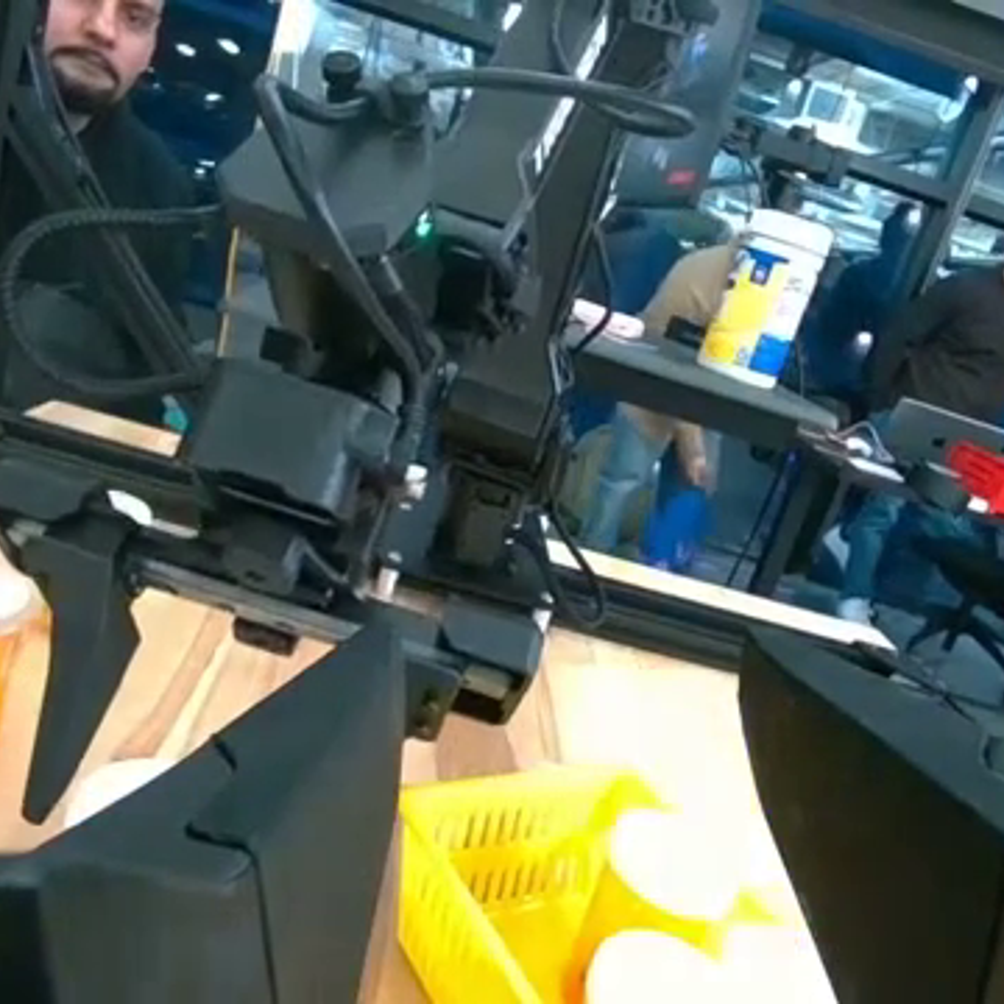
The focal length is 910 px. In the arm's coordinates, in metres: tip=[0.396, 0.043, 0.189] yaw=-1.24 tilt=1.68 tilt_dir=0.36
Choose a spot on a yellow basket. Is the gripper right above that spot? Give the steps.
Yellow basket: at (503, 835)
Going straight down, the gripper lands: below the image
Error right in the image: about 0.034 m
Error up in the image: about 0.194 m
Image right, in the arm's axes = (cos(yaw), sin(yaw)) = (cos(-1.24), sin(-1.24)) = (0.325, -0.946)
Image up, in the arm's axes = (-sin(yaw), cos(yaw)) = (0.946, 0.325)
Move = error right * image right + error up * image up = 0.034 * (0.325, -0.946) + 0.194 * (0.946, 0.325) = (0.195, 0.031) m
Target = tip + move = (0.396, 0.043) + (0.195, 0.031) = (0.591, 0.074) m
Length of the move = sqrt(0.195^2 + 0.031^2) = 0.197 m
Lined up (within 0.02 m)? 0.197 >= 0.02, so no
